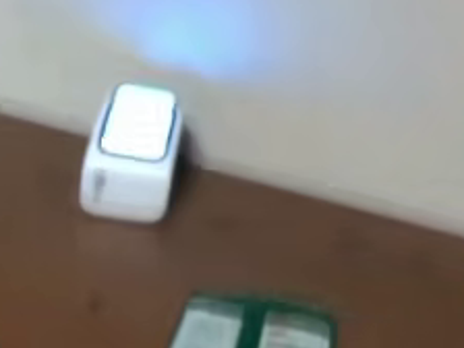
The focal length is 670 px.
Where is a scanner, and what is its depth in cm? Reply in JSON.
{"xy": [135, 154], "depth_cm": 69.0}
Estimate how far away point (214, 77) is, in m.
0.78
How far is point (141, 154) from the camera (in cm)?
69.1
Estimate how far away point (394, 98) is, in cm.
76.0
